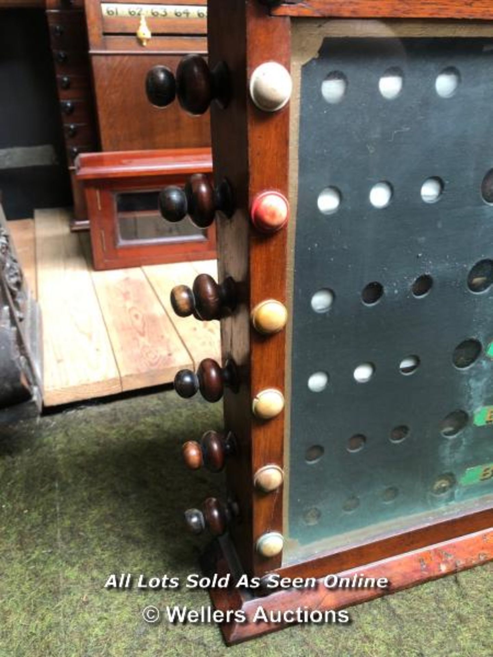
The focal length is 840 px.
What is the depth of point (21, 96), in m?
2.503
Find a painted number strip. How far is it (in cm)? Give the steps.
Location: (154, 10)
Endpoints: (101, 10), (206, 12)
Apparent size = √((206 − 101)² + (12 − 10)²) = 105 px
Real size ≈ 26.0 cm
Distance = focal length × real size / apparent size = 840 × 26.0 / 105 = 208.0 cm
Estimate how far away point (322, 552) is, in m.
1.269
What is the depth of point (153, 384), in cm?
165.0
